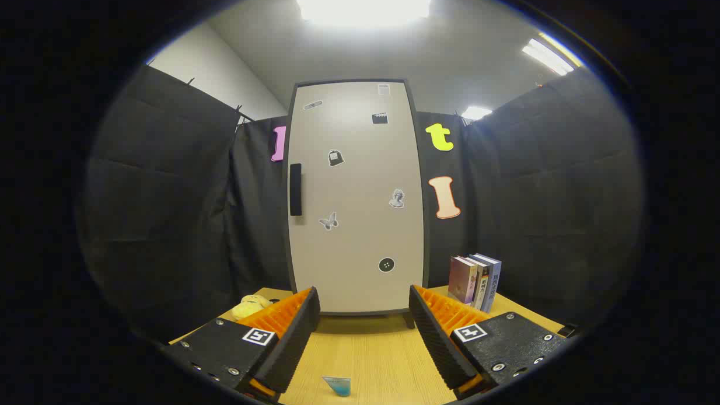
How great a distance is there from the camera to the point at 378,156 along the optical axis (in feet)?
1.53

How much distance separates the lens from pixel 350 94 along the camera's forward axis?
48.4 cm

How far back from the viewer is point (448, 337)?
0.06m

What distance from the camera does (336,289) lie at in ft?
1.42

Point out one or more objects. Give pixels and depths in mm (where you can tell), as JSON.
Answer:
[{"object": "light wooden table", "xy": [366, 353]}, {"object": "tall beige cabinet door", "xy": [356, 195], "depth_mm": 456}]

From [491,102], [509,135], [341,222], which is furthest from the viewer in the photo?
[491,102]

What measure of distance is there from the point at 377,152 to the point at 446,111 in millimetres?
3485

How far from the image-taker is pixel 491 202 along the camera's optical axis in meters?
0.99

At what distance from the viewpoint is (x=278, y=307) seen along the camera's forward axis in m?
0.10

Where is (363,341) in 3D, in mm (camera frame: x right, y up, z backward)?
(7, -452, -404)

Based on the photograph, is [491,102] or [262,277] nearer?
[262,277]

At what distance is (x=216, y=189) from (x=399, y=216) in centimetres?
119.3

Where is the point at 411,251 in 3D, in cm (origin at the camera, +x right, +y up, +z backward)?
(12.4, -13.5, -43.9)

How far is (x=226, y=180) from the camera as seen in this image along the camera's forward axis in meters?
1.11

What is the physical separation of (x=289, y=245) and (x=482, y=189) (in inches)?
46.47

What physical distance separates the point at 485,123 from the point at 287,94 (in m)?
2.98

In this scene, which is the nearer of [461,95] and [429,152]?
[429,152]

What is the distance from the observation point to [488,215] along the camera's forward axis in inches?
39.64
